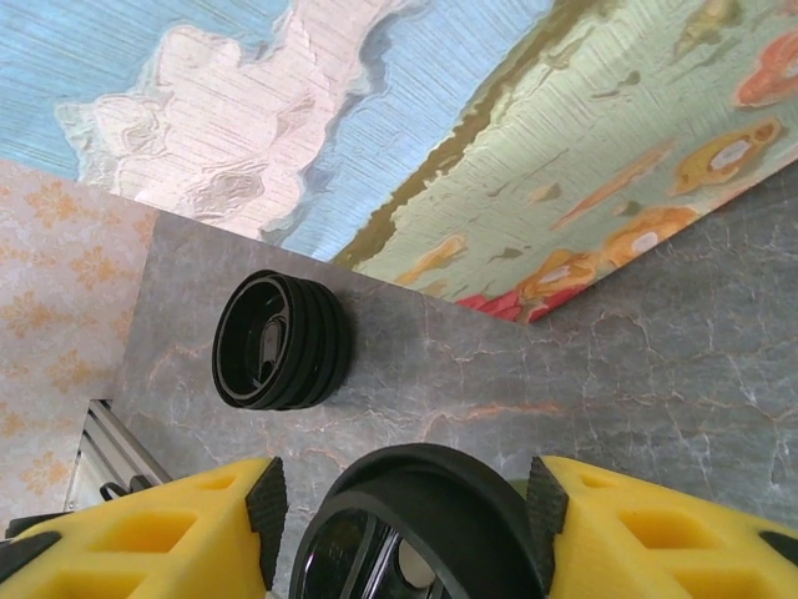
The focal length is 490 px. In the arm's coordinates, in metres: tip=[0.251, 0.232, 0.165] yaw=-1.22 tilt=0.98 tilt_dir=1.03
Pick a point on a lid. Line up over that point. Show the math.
Lid: pixel (418, 530)
Where the gripper would land: (654, 447)
Gap right in the image ≈ -0.020 m
Gap up in the image ≈ -0.016 m
Image right, in the arm's axes = (cos(yaw), sin(yaw)) = (cos(-1.22), sin(-1.22)) = (0.344, -0.939)
Image up, in the arm's axes = (-sin(yaw), cos(yaw)) = (0.939, 0.344)
Move = gap right × image right + gap up × image up = -0.020 × (0.344, -0.939) + (-0.016) × (0.939, 0.344) = (-0.022, 0.013) m
Target = tip + move = (0.251, 0.232) + (-0.022, 0.013) = (0.229, 0.245) m
Length of the move = √((-0.022)² + 0.013²) = 0.026 m
Lined up before the move (within 0.02 m)? 0.026 ≥ 0.02, so no
